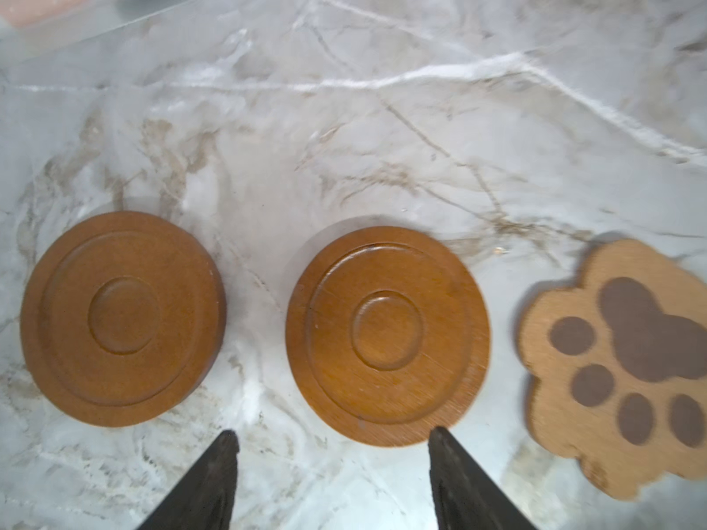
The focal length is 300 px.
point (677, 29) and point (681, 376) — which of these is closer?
point (681, 376)

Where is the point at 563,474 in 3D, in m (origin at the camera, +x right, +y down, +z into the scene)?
(0.108, 0.102, 0.159)

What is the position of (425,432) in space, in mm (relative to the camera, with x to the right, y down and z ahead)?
(36, 80, 151)

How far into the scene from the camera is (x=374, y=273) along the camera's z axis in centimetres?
16.0

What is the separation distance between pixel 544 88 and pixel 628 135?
54 mm

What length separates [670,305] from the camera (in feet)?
0.55

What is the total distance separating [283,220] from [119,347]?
0.351 ft

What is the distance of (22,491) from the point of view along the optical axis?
0.459 ft

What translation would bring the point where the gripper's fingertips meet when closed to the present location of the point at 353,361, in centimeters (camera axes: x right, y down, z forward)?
(0.7, -0.6, 6.3)

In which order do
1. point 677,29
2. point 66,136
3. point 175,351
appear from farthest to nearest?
1. point 677,29
2. point 66,136
3. point 175,351

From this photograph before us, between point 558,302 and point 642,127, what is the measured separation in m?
0.11

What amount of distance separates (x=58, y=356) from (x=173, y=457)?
78mm

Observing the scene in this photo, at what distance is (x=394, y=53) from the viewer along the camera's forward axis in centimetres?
18.7

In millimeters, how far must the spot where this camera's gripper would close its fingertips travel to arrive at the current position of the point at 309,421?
68

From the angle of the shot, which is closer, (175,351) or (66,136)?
(175,351)

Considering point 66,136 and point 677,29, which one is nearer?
point 66,136

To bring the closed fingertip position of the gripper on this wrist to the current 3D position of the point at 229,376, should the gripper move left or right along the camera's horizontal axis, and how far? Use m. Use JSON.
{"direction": "left", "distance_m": 0.060}

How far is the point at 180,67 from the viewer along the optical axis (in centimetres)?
17.8

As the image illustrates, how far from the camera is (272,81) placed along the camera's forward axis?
180 mm

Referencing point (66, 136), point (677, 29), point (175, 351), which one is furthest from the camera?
point (677, 29)

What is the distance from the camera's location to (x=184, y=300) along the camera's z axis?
150 mm

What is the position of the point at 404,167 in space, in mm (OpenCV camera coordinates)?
(29, -53, 177)

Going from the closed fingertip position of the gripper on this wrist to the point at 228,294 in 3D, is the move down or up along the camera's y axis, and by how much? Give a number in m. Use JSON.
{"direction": "up", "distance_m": 0.038}

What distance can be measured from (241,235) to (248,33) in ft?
0.39

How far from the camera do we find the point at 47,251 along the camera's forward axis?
0.484 ft

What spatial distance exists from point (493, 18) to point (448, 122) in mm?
70

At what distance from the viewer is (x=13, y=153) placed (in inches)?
6.48
